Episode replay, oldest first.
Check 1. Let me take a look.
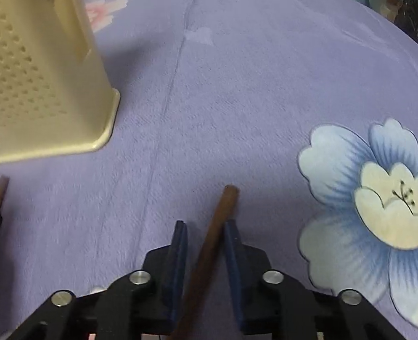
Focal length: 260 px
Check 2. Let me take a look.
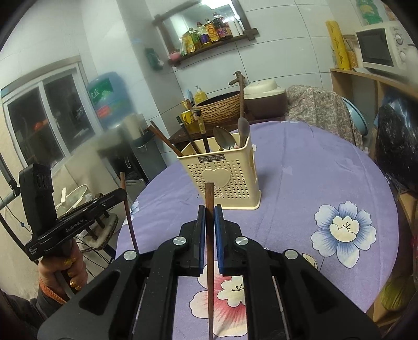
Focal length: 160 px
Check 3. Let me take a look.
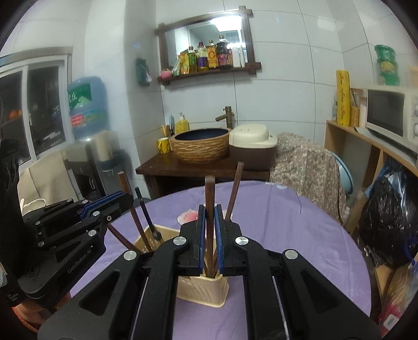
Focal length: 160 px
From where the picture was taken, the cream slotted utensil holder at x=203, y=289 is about 18.2 cm away.
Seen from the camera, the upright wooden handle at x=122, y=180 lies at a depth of 14.9 cm.
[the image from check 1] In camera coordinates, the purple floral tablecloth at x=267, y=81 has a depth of 18.3 cm.
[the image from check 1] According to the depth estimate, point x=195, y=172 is 14.8 cm from the camera.
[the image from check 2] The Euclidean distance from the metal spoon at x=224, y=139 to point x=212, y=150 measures 4.5 cm.
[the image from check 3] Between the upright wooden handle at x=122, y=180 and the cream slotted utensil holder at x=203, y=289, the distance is 18.1 cm.
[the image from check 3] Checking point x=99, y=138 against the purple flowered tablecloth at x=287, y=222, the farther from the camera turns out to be point x=99, y=138.
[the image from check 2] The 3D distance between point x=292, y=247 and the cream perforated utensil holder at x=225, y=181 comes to 17.8 cm.
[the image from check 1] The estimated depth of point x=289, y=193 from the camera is 13.6 cm.
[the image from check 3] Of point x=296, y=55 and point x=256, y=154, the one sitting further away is point x=296, y=55.
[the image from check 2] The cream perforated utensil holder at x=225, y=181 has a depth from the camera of 30.9 cm.
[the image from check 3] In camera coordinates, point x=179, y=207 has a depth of 52.3 cm.
